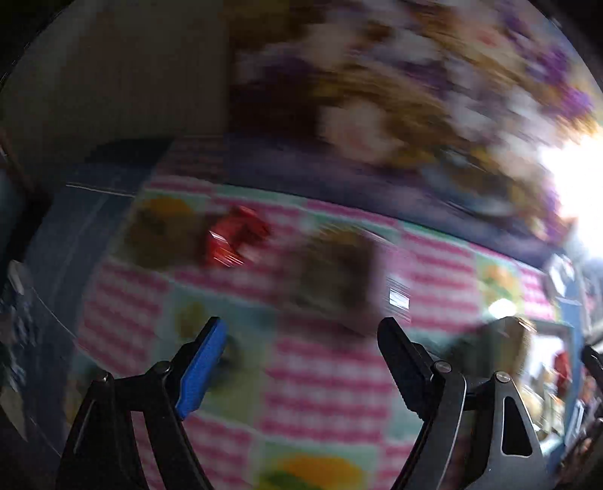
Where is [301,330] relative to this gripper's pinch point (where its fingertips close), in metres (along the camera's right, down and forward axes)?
(0.001, 0.032, 0.081)

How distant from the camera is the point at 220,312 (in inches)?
8.38

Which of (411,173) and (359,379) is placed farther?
(411,173)

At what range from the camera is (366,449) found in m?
0.158

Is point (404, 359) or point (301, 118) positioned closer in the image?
point (404, 359)

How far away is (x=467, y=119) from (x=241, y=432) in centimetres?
38.2

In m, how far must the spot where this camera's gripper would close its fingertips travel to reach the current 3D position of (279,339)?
0.088

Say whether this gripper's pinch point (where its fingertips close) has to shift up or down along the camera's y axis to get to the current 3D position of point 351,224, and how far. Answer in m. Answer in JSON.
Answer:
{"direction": "up", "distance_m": 0.076}

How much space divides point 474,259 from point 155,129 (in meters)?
0.594

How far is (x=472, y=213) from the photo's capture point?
24.1cm

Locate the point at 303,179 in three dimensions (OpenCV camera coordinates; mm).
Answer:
(3, -95, 267)

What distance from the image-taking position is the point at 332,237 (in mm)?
259

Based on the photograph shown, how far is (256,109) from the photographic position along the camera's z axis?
8.23 inches

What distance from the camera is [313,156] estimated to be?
24.2 cm

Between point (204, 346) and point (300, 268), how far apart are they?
0.164 meters

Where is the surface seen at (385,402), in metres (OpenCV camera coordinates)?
(0.082, 0.138, 0.181)

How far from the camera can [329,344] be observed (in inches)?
8.13

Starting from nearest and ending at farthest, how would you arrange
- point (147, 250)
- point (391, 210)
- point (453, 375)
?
point (453, 375), point (147, 250), point (391, 210)

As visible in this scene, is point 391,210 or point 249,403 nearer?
point 249,403

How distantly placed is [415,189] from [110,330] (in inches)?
15.49

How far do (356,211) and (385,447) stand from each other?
0.272m

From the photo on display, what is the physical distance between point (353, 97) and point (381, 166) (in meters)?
0.084

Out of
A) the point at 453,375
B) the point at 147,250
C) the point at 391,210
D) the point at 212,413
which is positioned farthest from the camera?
the point at 391,210

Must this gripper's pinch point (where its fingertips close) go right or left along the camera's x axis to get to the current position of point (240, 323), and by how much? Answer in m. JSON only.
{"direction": "left", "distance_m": 0.057}

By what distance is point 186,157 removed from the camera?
0.313 metres

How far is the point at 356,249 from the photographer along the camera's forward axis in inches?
10.03

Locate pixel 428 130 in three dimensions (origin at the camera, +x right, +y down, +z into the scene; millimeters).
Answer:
(134, -134, 189)
